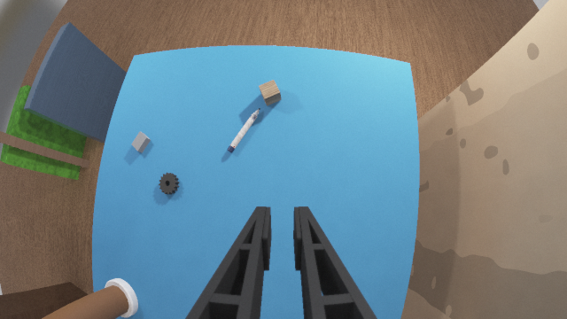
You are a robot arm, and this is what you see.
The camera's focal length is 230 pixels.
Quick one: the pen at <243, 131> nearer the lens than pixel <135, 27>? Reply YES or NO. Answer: YES
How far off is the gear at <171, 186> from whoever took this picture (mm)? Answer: 377
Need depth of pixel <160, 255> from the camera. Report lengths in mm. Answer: 363
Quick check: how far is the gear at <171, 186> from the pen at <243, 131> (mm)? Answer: 166
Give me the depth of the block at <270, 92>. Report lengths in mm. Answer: 382
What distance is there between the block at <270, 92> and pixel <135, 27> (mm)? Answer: 2164
